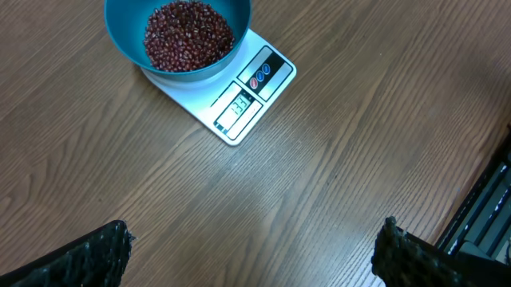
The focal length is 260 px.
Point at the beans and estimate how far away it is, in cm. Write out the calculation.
Pixel: (188, 36)
Edges: (145, 49), (226, 22)
Apparent size = √((226 - 145)² + (49 - 22)²) = 85 px
Physical size ≈ 11.4 cm
Distance = focal length · physical size / apparent size = 260 · 11.4 / 85 = 34.9 cm
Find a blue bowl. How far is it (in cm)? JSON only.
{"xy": [120, 36], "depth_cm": 29.8}
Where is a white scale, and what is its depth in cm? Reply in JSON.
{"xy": [271, 83], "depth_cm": 37.5}
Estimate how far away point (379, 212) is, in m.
0.368
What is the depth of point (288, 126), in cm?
38.2
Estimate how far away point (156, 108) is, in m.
0.375
